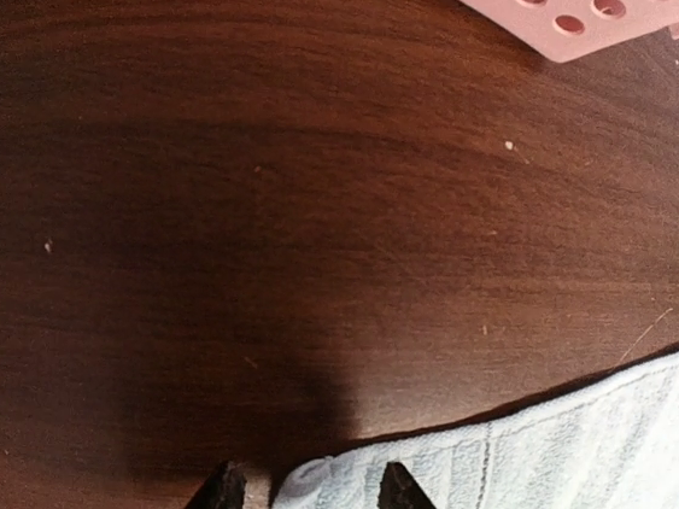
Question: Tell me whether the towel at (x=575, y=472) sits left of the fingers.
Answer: No

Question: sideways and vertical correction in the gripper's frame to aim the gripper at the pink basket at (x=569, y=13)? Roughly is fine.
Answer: 7 centimeters to the right; 12 centimeters up

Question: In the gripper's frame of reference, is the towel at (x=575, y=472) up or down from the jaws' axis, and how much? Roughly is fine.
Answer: 4 centimeters down

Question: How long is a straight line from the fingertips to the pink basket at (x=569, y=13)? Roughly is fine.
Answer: 14 centimeters

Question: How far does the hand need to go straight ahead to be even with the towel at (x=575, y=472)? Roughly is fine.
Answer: 2 centimeters

